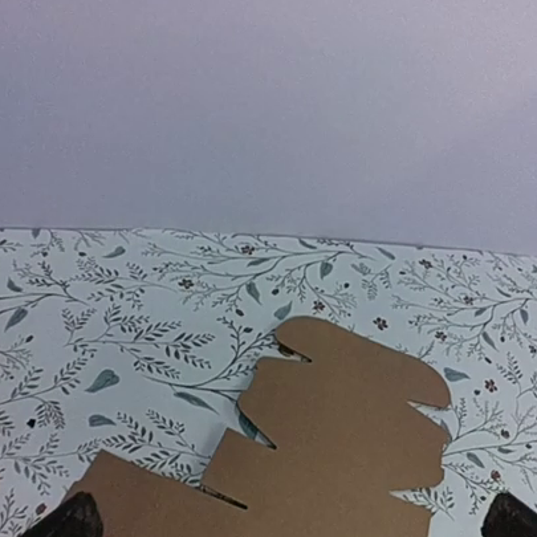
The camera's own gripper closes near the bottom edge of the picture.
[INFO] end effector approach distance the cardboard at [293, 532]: 0.139 m
